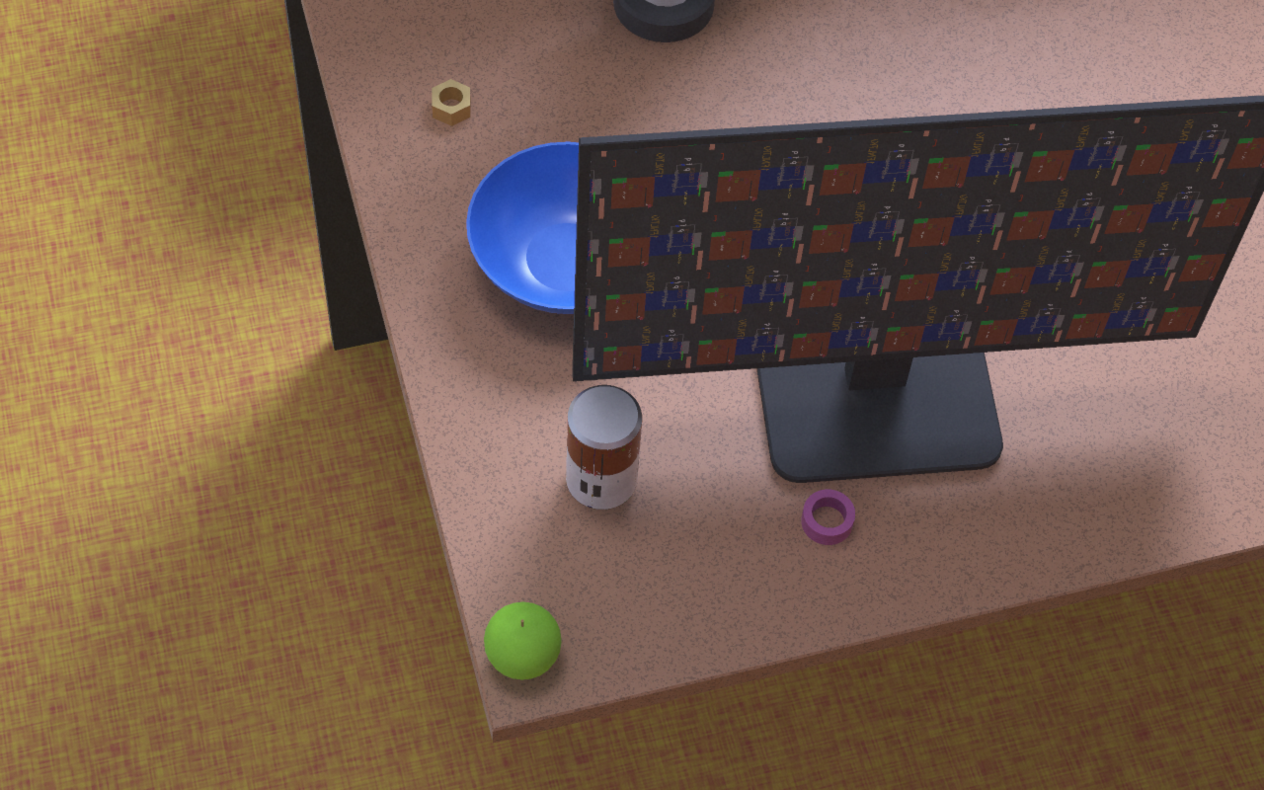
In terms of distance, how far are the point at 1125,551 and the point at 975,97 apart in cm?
53.0

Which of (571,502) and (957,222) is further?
(571,502)

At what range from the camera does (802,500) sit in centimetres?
217.6

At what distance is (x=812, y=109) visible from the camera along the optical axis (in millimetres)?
2406

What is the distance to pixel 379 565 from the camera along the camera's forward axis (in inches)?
120.37

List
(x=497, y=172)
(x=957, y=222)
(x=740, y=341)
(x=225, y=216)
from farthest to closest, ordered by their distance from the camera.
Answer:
1. (x=225, y=216)
2. (x=497, y=172)
3. (x=740, y=341)
4. (x=957, y=222)

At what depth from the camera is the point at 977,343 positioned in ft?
7.067

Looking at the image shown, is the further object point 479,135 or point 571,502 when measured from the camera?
point 479,135

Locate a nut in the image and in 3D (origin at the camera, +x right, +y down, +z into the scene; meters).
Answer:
(450, 93), at (-0.184, -0.306, 2.386)

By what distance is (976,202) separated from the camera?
1955 mm

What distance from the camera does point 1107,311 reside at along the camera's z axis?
2.130 m

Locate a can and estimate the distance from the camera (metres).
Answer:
[603, 446], 2.059 metres

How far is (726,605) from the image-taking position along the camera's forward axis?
2.118 m

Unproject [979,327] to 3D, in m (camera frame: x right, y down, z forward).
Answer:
(0.315, -0.061, 2.130)

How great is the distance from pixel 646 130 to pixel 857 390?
1.202 ft

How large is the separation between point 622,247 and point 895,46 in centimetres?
61.7

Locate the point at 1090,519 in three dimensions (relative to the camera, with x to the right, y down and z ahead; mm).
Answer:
(425, 116, 2176)

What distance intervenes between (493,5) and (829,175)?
679 mm

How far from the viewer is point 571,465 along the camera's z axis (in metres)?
2.120
